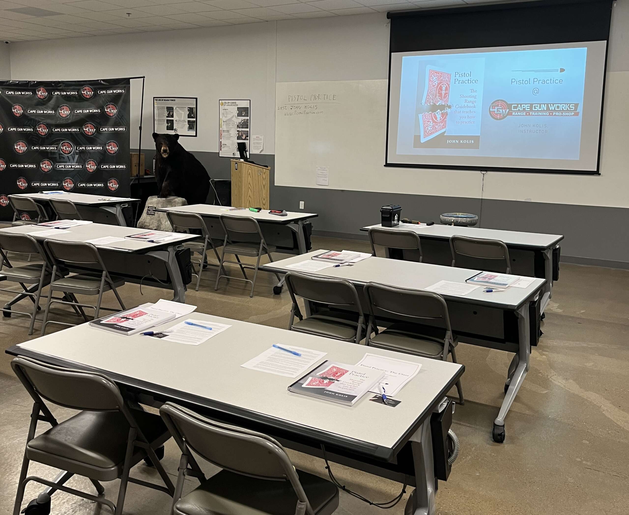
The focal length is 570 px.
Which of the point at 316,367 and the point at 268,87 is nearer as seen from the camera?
the point at 316,367

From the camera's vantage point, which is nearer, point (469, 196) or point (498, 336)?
point (498, 336)

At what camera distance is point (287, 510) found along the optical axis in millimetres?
1556

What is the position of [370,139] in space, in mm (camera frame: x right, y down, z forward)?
(785, -1659, 8031)

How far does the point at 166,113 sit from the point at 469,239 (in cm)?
693

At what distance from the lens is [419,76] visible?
758 cm

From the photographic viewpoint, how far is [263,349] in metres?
2.03

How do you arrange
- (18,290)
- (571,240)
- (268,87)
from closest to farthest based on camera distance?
(18,290)
(571,240)
(268,87)

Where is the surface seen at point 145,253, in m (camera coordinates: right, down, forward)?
(-1.14, -0.03, 3.85)

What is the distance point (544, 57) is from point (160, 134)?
17.9 ft

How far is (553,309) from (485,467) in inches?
113

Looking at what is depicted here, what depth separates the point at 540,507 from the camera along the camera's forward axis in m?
2.25

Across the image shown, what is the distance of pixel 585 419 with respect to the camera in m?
3.01

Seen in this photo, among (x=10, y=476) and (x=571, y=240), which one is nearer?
(x=10, y=476)

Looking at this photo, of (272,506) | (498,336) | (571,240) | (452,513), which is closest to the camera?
(272,506)

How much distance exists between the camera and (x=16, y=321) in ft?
14.7

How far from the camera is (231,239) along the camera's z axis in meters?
5.62

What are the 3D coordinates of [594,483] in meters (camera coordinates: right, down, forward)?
(1.19, 0.96, 2.42)

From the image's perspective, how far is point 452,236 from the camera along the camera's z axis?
4438 millimetres

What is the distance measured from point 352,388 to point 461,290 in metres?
1.38

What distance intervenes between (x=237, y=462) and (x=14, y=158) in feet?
29.1

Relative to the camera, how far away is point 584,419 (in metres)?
3.01

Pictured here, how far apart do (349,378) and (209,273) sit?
4640mm
